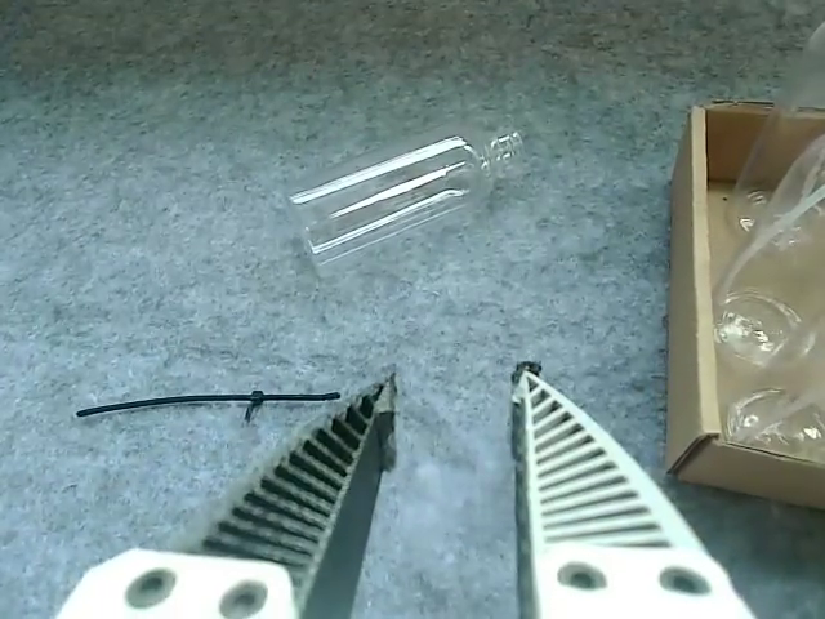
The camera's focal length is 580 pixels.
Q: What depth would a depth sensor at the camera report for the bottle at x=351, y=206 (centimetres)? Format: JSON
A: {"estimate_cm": 29.0}
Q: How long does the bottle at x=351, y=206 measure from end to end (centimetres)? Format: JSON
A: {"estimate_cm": 12.3}
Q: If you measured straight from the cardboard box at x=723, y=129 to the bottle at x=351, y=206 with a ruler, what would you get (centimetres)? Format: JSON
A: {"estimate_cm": 17.1}
